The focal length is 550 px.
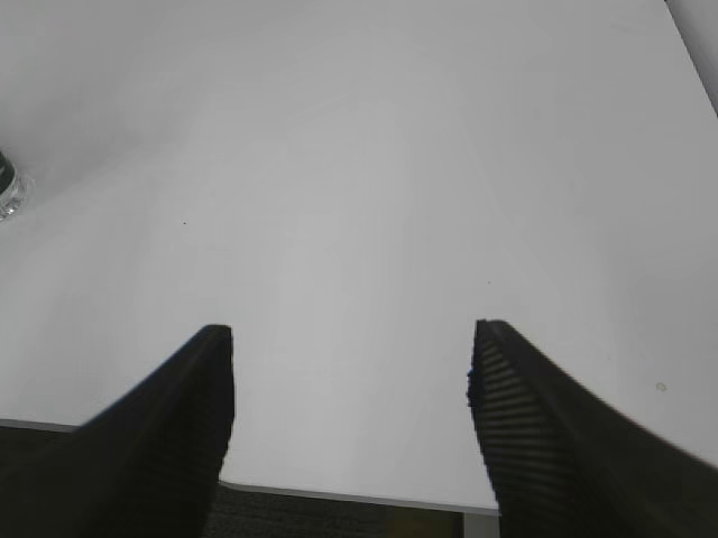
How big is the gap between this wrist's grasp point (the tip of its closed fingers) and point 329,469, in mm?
232

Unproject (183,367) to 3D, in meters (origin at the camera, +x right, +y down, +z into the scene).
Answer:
(-0.031, 0.021, 0.096)

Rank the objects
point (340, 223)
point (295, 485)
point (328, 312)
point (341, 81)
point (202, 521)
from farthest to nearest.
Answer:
point (341, 81) → point (340, 223) → point (328, 312) → point (295, 485) → point (202, 521)

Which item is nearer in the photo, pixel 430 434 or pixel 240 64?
pixel 430 434

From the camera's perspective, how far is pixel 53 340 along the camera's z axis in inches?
14.69

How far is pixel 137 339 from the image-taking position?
0.375 m

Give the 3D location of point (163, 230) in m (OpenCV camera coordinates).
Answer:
(-0.155, -0.014, 0.432)

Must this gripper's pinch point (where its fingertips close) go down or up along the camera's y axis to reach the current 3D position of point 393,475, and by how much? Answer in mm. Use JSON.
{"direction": "down", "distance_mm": 109}

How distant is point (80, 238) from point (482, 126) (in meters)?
0.353

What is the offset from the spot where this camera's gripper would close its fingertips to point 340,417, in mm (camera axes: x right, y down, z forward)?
(-12, 81, 224)

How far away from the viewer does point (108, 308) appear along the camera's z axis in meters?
0.389

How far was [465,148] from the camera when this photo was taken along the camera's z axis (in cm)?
48.9

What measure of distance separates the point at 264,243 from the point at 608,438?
367mm

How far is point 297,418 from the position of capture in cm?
34.4

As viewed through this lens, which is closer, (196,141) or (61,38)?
(196,141)

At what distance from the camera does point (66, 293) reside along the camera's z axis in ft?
1.298

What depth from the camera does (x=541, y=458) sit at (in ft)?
0.272

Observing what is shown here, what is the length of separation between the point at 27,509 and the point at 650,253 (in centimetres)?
44.6

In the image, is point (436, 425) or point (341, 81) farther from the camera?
point (341, 81)

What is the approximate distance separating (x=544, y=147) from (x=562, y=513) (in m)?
0.455

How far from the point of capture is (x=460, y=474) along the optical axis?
327mm

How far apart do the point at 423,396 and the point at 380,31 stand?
0.403 m

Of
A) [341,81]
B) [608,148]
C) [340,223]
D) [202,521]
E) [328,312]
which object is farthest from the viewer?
[341,81]

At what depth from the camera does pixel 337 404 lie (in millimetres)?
351

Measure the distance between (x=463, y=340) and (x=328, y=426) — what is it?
0.358 ft

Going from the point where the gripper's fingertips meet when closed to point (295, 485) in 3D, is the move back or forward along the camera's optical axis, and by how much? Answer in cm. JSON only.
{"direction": "forward", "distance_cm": 20.1}

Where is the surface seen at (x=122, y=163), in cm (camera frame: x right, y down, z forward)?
(-20.4, -7.3, 47.4)
